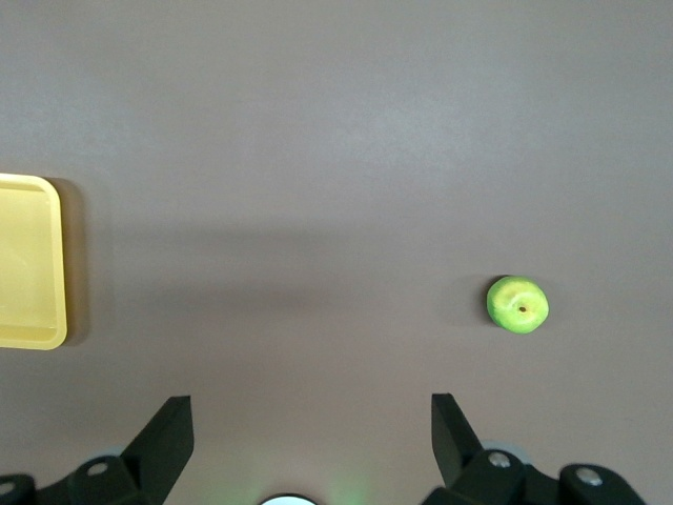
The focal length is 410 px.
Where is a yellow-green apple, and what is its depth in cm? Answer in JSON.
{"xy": [516, 304], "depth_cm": 55.9}
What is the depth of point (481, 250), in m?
0.607
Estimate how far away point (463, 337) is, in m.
0.634
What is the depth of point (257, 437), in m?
0.675
